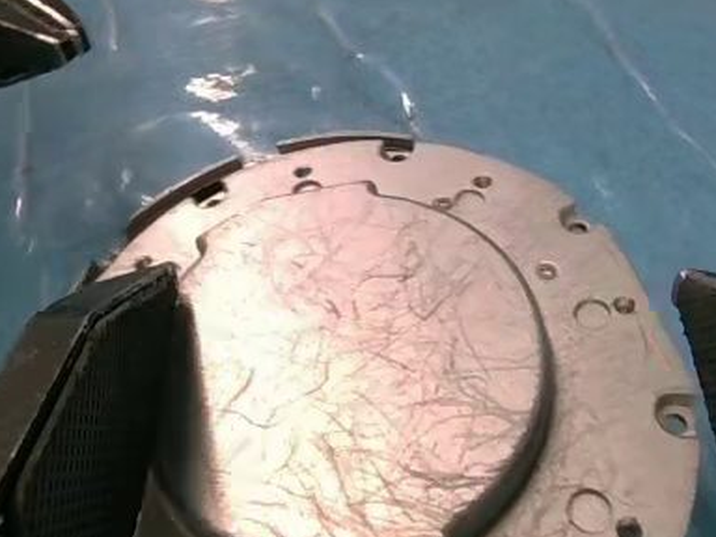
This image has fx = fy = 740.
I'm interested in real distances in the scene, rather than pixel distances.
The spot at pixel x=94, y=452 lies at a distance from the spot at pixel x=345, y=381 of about 3 cm.
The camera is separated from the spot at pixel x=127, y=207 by 20 cm.
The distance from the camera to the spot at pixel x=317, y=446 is 9 cm.
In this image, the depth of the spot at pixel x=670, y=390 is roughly 9 cm.
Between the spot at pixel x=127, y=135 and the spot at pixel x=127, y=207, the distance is 3 cm.
